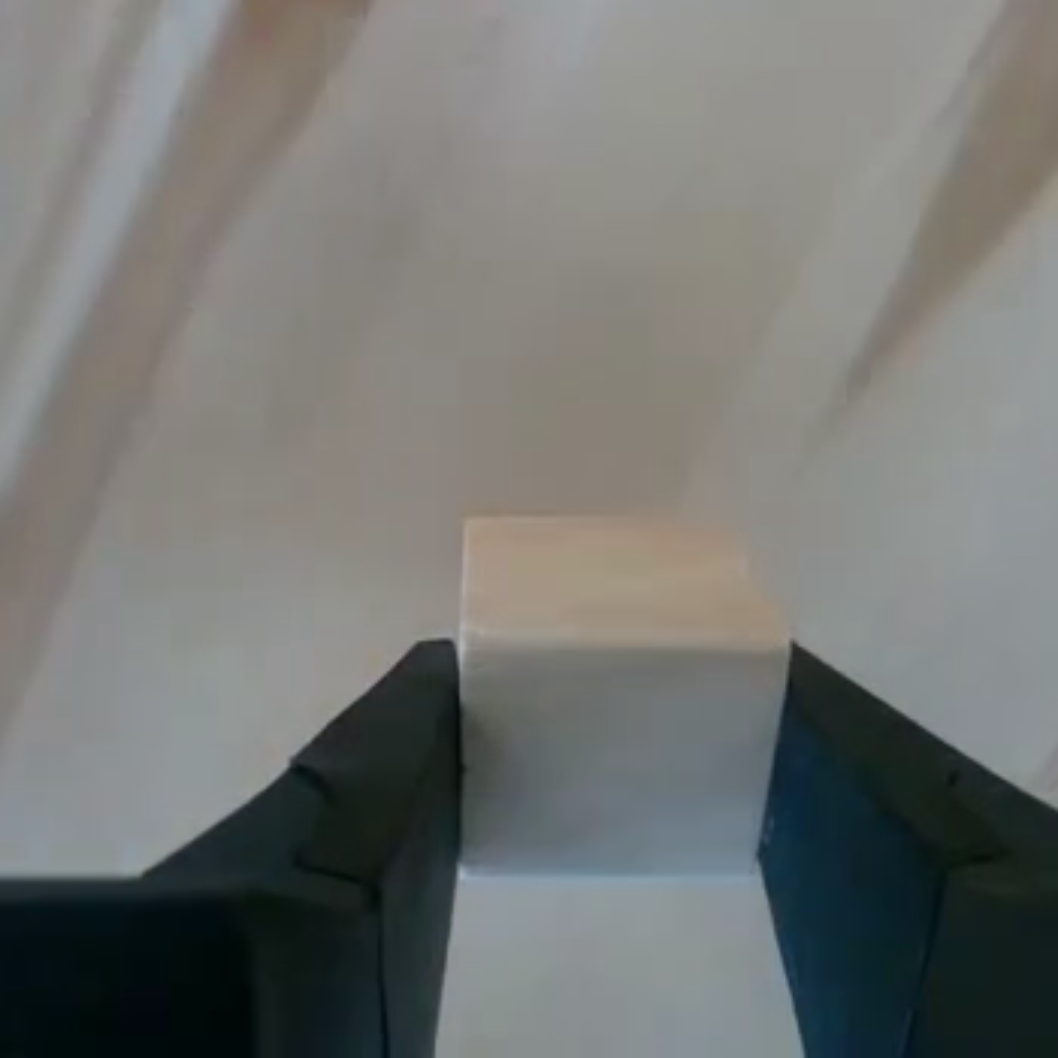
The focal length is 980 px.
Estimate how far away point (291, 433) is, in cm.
14.3
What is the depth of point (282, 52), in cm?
13.0
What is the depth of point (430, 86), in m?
0.133
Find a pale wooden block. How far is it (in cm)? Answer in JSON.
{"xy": [624, 639], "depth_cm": 9.1}
